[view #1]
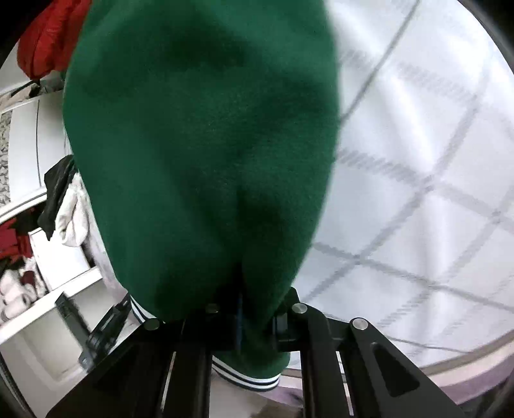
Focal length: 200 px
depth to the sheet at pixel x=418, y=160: 70 millimetres
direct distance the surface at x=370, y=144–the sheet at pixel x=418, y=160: 27 millimetres
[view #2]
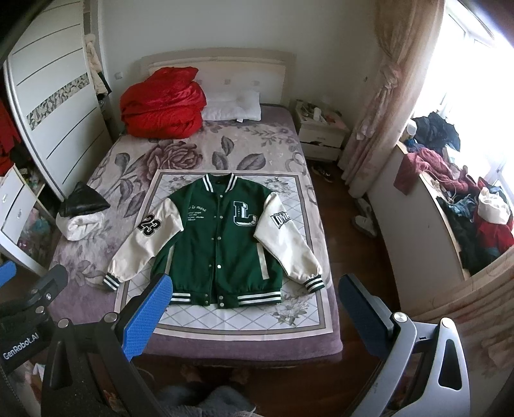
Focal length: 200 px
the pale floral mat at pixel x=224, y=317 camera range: 658 millimetres
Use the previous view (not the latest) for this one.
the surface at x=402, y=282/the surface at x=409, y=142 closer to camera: The surface at x=409, y=142
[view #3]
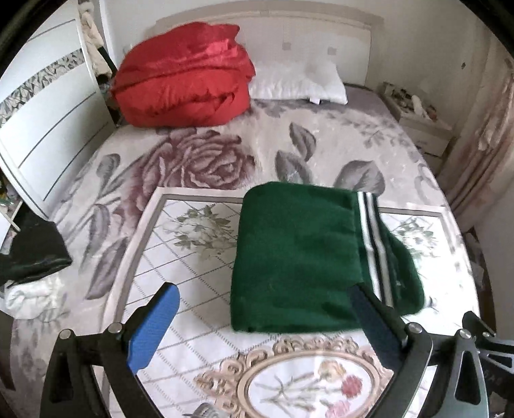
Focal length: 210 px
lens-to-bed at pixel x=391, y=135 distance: 681 millimetres
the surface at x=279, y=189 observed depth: 405 millimetres
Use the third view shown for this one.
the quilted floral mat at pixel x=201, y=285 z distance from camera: 350 millimetres
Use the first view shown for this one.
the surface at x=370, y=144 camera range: 83 millimetres
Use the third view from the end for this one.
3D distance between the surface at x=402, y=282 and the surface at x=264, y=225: 94 millimetres
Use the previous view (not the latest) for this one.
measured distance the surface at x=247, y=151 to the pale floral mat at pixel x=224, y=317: 975 millimetres
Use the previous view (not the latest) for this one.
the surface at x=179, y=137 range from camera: 1248 millimetres
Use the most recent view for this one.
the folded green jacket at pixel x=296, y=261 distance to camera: 313 millimetres
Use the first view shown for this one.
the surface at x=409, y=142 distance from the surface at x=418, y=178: 19 millimetres
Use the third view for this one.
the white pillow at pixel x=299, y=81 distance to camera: 886 millimetres
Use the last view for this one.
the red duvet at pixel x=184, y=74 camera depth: 620 millimetres
